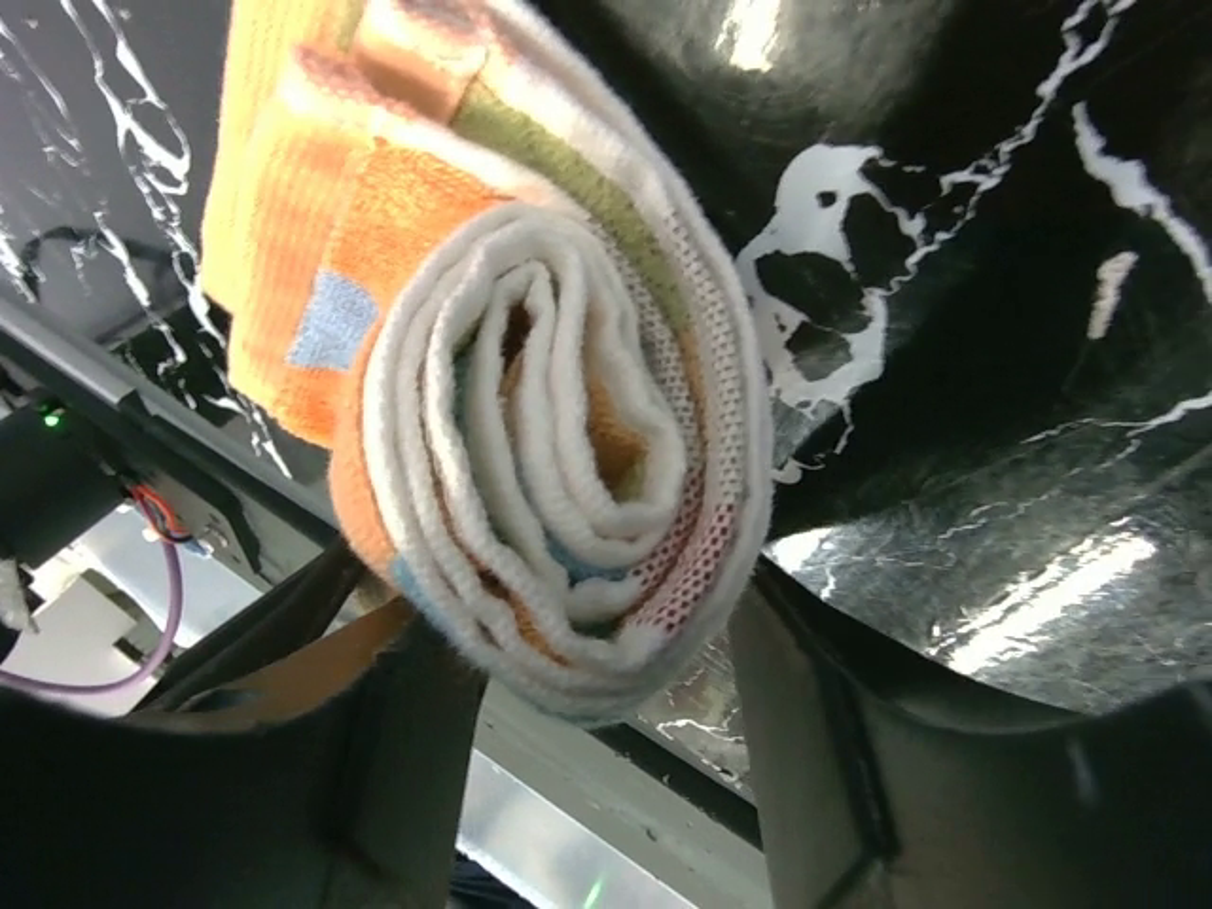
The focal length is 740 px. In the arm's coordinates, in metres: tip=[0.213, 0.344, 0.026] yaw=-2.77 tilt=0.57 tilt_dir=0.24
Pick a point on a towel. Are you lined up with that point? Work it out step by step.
Towel: pixel (478, 285)
Spot straight below the gripper: (651, 500)
Error right in the picture ≈ -0.005 m
Error up in the picture ≈ 0.073 m
Picture right, in the arm's axes = (cos(yaw), sin(yaw)) = (cos(-2.77), sin(-2.77)) = (-0.932, -0.363)
Picture up, in the arm's axes = (-sin(yaw), cos(yaw)) = (0.363, -0.932)
Move = error right × picture right + error up × picture up = -0.005 × (-0.932, -0.363) + 0.073 × (0.363, -0.932) = (0.031, -0.066) m
Goal = tip + move = (0.213, 0.344) + (0.031, -0.066) = (0.244, 0.278) m
Distance to move = √(0.031² + (-0.066)²) = 0.073 m
Lined up (within 0.02 m)? 0.073 ≥ 0.02, so no
